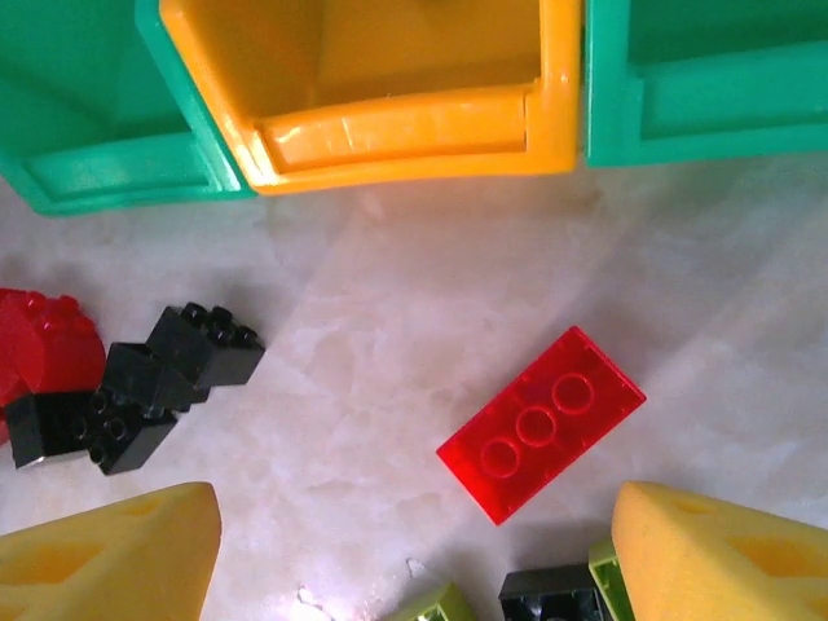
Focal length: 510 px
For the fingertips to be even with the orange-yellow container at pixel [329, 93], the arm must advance 17.1cm.
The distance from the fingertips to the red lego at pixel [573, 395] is 8.9cm.
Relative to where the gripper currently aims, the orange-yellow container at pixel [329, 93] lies 3.7cm left and 6.4cm up.
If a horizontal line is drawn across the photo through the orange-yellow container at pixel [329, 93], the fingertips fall below it.
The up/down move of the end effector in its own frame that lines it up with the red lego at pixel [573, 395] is 2.3cm down.
